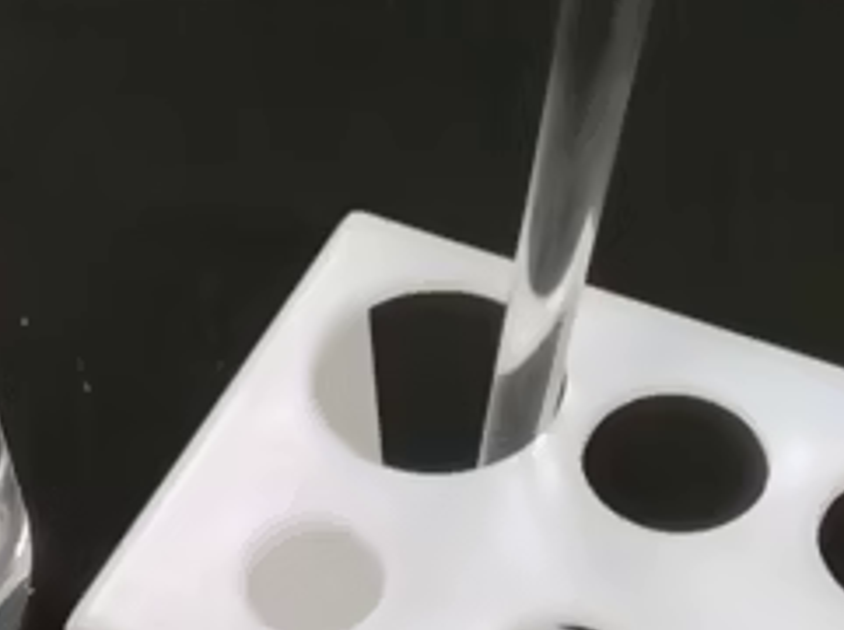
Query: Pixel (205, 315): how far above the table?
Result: Around 0 mm
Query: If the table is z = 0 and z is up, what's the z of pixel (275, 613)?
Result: Around 85 mm
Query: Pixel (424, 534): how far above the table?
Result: Around 91 mm
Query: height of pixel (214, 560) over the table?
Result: Around 92 mm
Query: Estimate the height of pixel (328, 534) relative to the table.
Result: Around 89 mm
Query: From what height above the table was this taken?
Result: Around 293 mm
